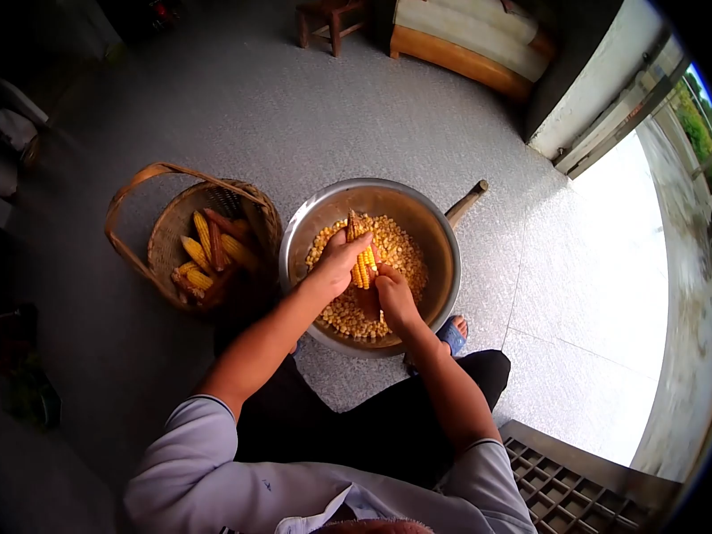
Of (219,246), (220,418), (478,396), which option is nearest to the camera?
(220,418)

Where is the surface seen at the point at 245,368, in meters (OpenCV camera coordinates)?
(-0.152, 0.142, 0.341)

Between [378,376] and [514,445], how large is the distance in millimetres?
589

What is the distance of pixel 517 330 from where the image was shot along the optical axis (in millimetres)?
931

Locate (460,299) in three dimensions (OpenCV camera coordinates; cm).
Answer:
(38.3, 11.5, 94.1)

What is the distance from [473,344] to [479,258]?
320 mm

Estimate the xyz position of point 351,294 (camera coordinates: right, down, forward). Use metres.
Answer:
(-0.009, 0.054, 0.550)

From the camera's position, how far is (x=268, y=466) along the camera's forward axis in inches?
10.94

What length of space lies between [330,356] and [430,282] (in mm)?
466

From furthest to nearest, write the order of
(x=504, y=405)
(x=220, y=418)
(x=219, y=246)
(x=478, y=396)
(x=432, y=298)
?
(x=504, y=405) > (x=219, y=246) > (x=432, y=298) > (x=478, y=396) > (x=220, y=418)

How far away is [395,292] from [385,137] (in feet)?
2.883

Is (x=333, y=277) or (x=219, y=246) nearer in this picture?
(x=333, y=277)

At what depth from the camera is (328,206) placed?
62.1 centimetres

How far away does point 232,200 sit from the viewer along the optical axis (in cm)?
82.6

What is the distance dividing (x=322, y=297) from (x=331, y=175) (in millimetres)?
724

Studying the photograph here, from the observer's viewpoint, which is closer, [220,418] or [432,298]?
[220,418]

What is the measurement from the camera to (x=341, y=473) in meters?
0.336

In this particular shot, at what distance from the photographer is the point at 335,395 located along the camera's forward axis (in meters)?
0.847

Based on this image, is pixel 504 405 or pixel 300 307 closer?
pixel 300 307

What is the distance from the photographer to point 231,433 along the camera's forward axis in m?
0.273

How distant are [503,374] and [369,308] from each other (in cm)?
28.6

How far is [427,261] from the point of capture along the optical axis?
0.591m

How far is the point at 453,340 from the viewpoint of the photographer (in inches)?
33.17
